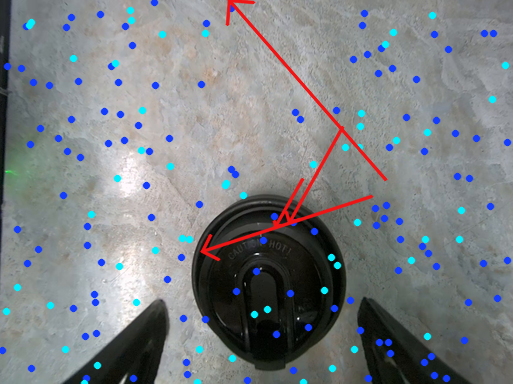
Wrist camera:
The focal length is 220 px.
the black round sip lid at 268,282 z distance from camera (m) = 0.12
